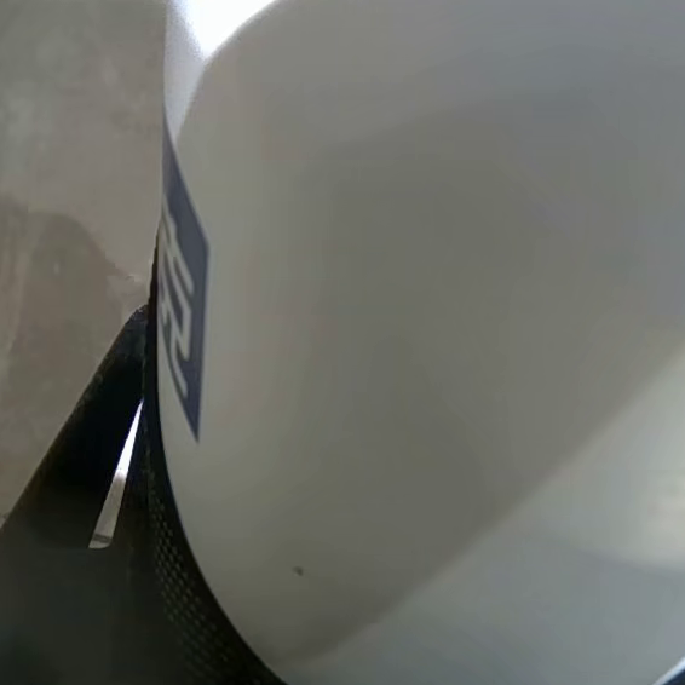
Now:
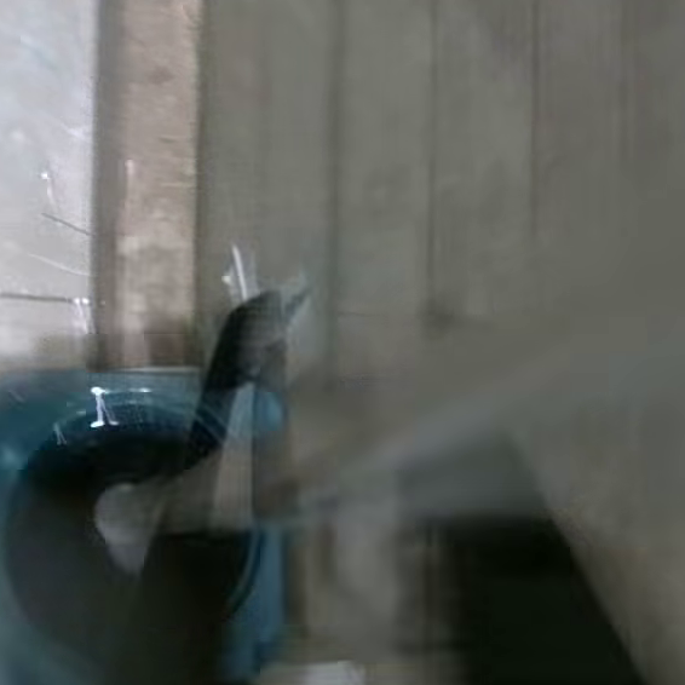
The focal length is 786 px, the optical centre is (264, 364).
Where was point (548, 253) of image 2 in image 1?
out of view
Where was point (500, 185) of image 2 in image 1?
out of view
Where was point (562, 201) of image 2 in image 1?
out of view
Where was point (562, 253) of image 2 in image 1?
out of view
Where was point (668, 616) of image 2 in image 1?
out of view
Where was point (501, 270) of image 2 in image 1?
out of view
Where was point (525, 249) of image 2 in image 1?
out of view
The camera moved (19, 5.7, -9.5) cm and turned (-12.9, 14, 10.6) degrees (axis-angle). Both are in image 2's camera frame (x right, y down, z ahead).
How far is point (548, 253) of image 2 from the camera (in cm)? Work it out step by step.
In image 1: out of view, so can't triangulate
Estimated depth ~ 52.2 cm
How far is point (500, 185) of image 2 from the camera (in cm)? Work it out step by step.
In image 1: out of view, so can't triangulate
Estimated depth ~ 50.6 cm
